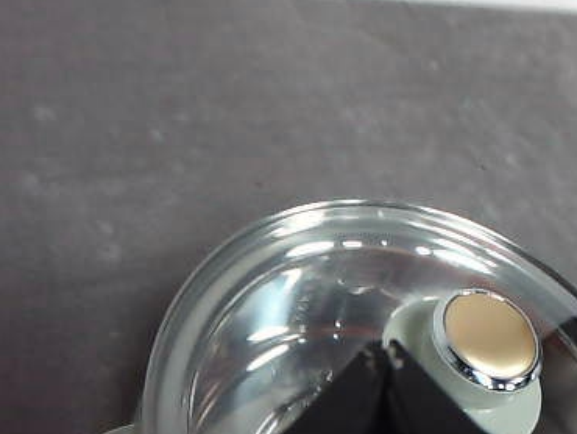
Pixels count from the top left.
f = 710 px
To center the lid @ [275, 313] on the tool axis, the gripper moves 53 mm to the left and 93 mm down.
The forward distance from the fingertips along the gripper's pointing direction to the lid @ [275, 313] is 197 mm.
